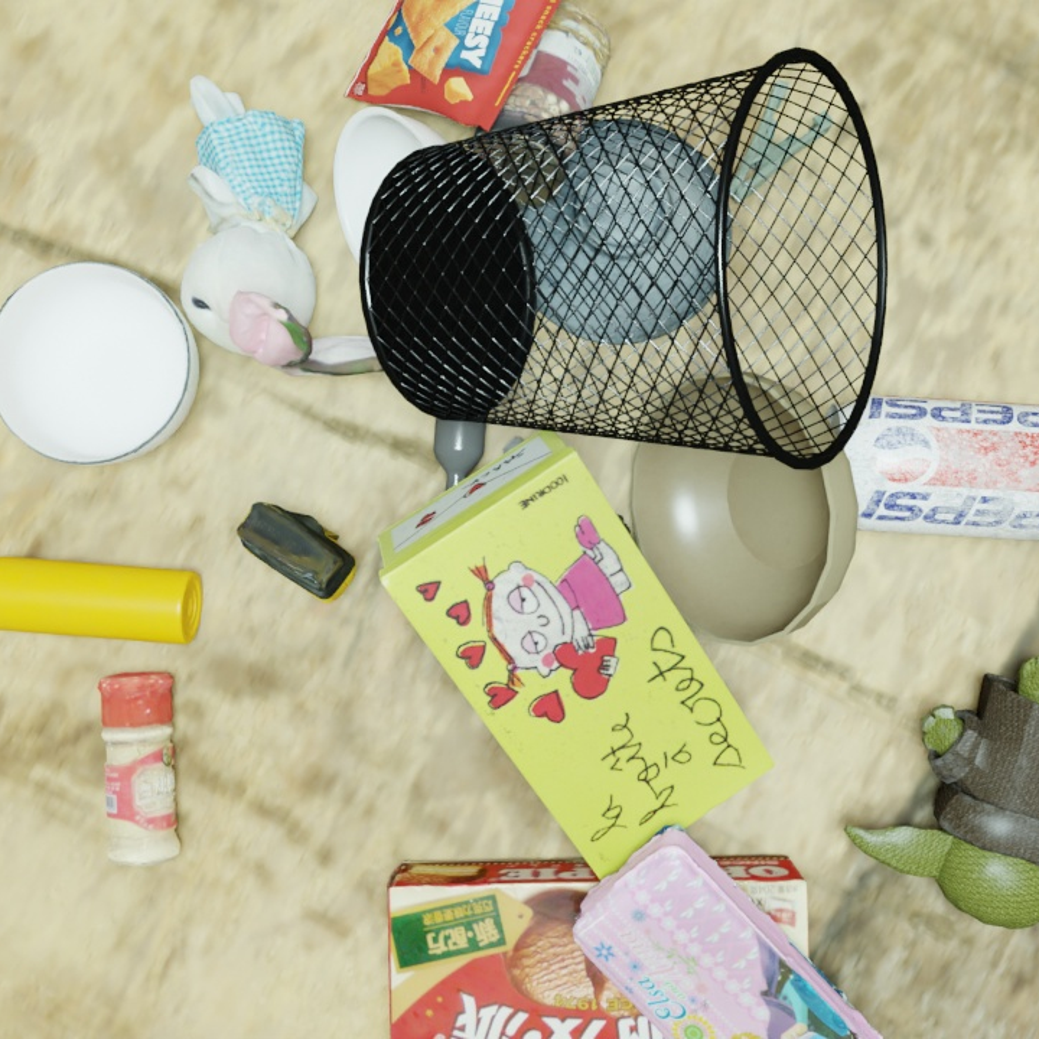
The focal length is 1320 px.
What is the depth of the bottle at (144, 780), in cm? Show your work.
Edges: (137, 672), (145, 865)
Real size ~ 11.2 cm
Size in pixels = sqrt((145 - 137)**2 + (865 - 672)**2) = 193 px
Distance from the camera = focal length * real size / size in pixels = 1320 * 11.2 / 193 = 76.6 cm
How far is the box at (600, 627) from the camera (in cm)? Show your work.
Edges: (462, 480), (690, 824)
Real size ~ 22.5 cm
Size in pixels = sqrt((690 - 462)**2 + (824 - 480)**2) = 413 px
Distance from the camera = focal length * real size / size in pixels = 1320 * 22.5 / 413 = 71.9 cm
